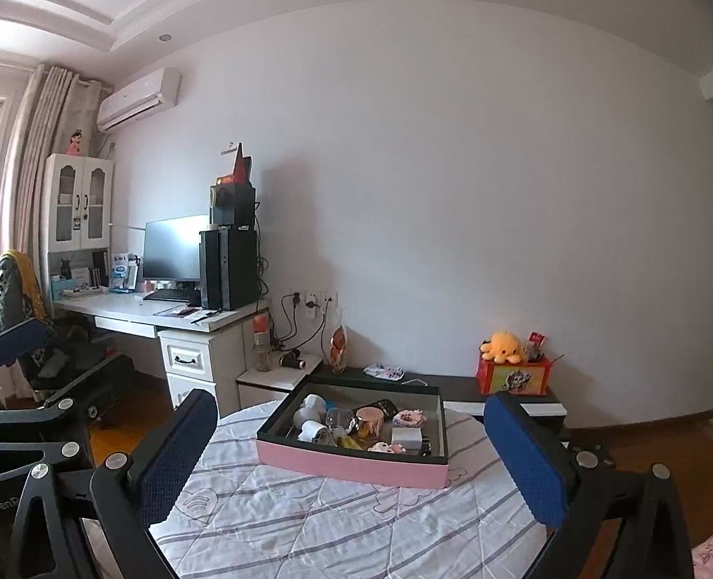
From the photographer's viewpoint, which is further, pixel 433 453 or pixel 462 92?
pixel 462 92

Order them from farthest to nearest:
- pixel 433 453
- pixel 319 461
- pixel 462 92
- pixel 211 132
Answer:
pixel 211 132 → pixel 462 92 → pixel 433 453 → pixel 319 461

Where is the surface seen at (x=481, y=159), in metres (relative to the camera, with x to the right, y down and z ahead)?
(0.602, -0.630, 1.370)

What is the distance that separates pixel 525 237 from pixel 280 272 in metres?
1.235

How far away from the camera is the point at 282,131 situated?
5.052 ft

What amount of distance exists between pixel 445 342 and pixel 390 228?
1.997ft

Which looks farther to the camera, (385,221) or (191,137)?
(191,137)

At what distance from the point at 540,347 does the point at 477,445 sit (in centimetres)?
117.9

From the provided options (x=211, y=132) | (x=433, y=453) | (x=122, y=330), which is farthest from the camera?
(x=211, y=132)

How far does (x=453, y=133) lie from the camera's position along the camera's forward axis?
1.380 meters

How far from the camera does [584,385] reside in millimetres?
1368

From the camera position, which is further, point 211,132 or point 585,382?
point 211,132

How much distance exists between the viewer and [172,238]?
1.564 meters

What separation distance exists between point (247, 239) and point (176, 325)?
20.87 inches

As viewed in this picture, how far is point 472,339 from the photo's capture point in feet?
4.829

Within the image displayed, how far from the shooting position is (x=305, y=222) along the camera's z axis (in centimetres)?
156.5

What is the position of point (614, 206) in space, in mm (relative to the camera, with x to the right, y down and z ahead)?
(1364, -455, 1237)

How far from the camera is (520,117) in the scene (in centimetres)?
129.7

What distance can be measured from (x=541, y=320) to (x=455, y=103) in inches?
45.60

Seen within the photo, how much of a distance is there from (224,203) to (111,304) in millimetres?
939

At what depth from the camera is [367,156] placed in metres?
1.472

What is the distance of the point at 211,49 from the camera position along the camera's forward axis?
61.66 inches

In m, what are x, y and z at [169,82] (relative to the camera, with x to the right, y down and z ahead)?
(-1.241, -1.417, 1.542)
